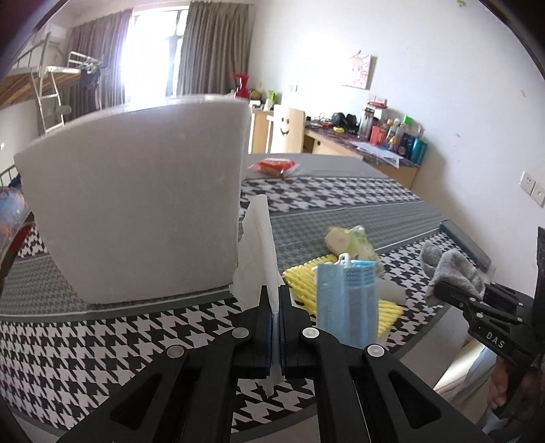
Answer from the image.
the spot at pixel (407, 350) camera range (mm) = 152
nearer item, the spot at pixel (427, 210) vs the spot at pixel (274, 212) = spot at pixel (274, 212)
the spot at pixel (102, 178) distance from lens (mm) = 88
sensor-to-spot at pixel (308, 184) distance (mm) = 403
the spot at pixel (436, 334) depth (from camera) (mm) = 165
range to the spot at pixel (410, 349) (mm) = 153
3D dist the spot at pixel (407, 350) to the spot at pixel (410, 349) (mm) = 4
